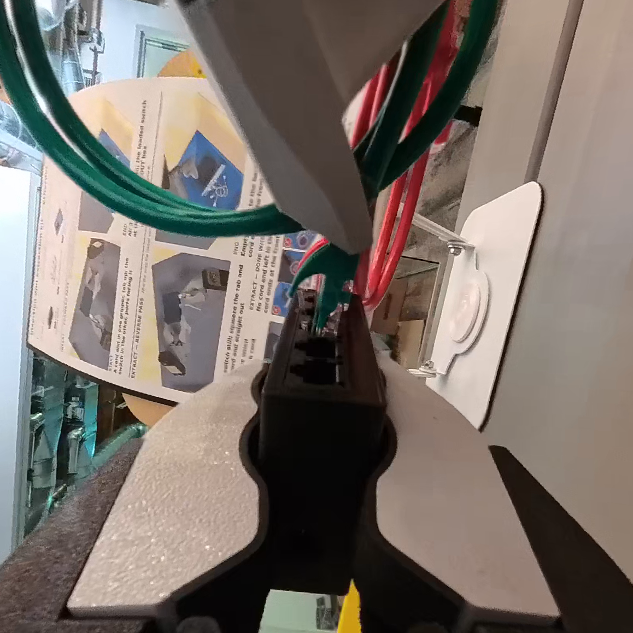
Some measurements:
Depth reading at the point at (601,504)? 22.9 cm
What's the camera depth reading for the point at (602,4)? 36.8 cm
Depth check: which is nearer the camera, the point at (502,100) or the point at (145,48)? the point at (502,100)
